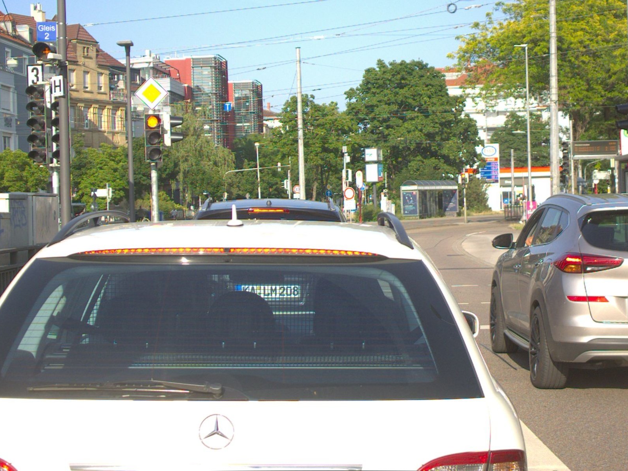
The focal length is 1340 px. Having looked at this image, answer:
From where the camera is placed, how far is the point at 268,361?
356 centimetres

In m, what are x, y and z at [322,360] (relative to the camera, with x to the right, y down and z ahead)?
(0.02, 0.33, 3.53)

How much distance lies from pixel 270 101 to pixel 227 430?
5171 cm

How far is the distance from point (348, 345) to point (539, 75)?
66177 millimetres

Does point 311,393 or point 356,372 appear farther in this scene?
point 356,372

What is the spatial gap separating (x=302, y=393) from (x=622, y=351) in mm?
7399

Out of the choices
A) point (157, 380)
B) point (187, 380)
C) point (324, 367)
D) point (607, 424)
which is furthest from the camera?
point (607, 424)

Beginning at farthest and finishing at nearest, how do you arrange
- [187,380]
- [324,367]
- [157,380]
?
[324,367]
[157,380]
[187,380]

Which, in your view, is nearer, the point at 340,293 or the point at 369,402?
the point at 369,402

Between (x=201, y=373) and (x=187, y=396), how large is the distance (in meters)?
0.33

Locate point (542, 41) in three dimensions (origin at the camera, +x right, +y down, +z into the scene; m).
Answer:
(11.54, -9.73, 67.82)

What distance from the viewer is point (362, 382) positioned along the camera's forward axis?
3691 millimetres

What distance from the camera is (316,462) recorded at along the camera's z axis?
3333 mm

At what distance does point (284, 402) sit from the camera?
3.28 m

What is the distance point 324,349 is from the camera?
11.2ft

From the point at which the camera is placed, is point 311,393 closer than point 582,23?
Yes

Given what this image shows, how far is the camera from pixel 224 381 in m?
3.36

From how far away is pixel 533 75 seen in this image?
6809cm

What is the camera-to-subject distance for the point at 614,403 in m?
10.5

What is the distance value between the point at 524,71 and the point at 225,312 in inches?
2670

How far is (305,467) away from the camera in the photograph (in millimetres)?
3337

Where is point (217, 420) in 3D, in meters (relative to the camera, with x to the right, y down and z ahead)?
(-0.24, 0.46, 3.35)

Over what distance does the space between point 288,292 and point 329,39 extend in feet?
181
